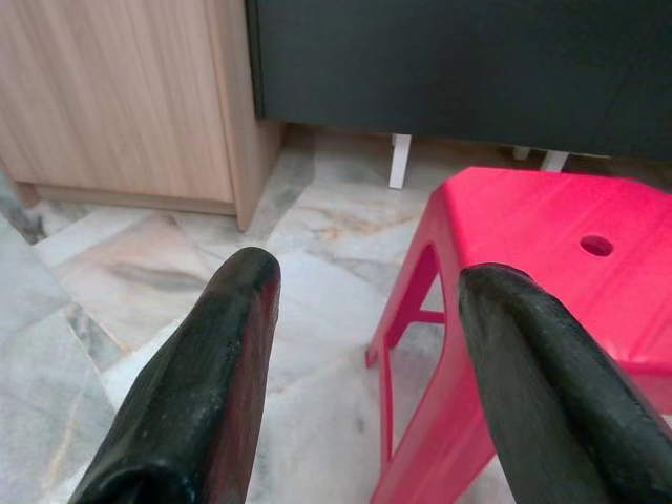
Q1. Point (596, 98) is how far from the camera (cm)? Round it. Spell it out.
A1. ninety centimetres

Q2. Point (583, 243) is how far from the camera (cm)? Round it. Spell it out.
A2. forty-one centimetres

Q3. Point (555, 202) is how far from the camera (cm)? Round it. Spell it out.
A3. forty-five centimetres

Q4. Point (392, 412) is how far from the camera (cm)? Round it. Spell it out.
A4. sixty-four centimetres

